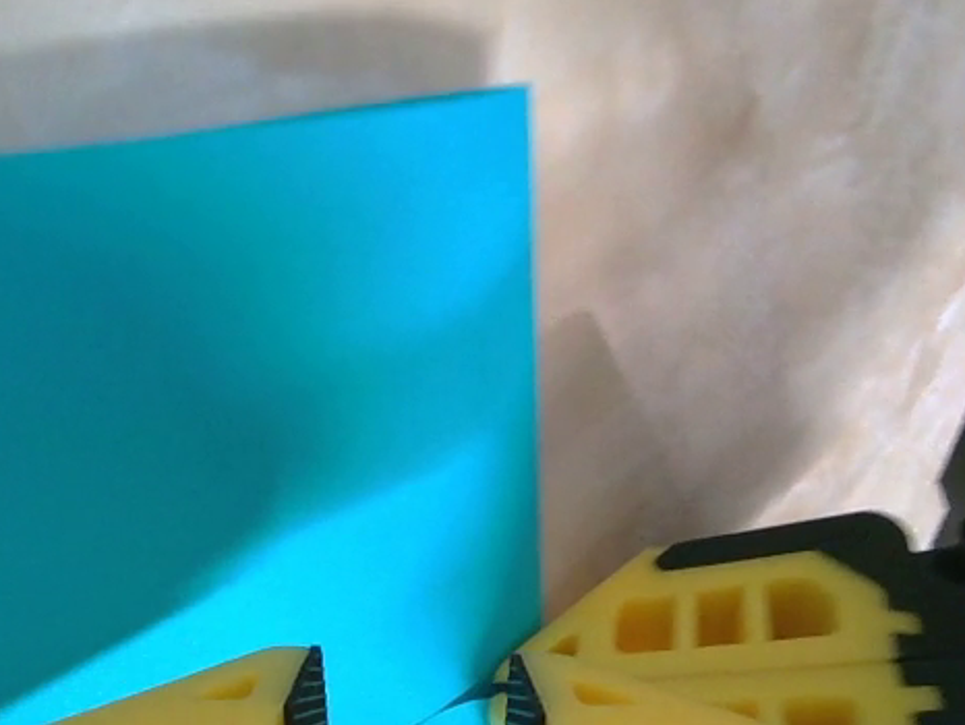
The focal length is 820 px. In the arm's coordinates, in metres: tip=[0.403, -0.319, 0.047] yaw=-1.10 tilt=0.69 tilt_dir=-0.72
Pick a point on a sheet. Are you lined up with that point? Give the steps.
Sheet: at (179, 409)
Where the gripper would land if lowered straight down: (306, 605)
Offset right in the image ~ -0.018 m
Offset up in the image ~ 0.031 m
Image right, in the arm's axes = (cos(yaw), sin(yaw)) = (cos(-1.10), sin(-1.10)) = (0.454, -0.891)
Image up, in the arm's axes = (-sin(yaw), cos(yaw)) = (0.891, 0.454)
Move = offset right * image right + offset up * image up = -0.018 * (0.454, -0.891) + 0.031 * (0.891, 0.454) = (0.019, 0.030) m
New position = tip + move = (0.403, -0.319) + (0.019, 0.030) = (0.422, -0.289) m
Length of the move = sqrt(0.019**2 + 0.030**2) = 0.036 m
Lined up (within 0.02 m)? 0.036 >= 0.02, so no
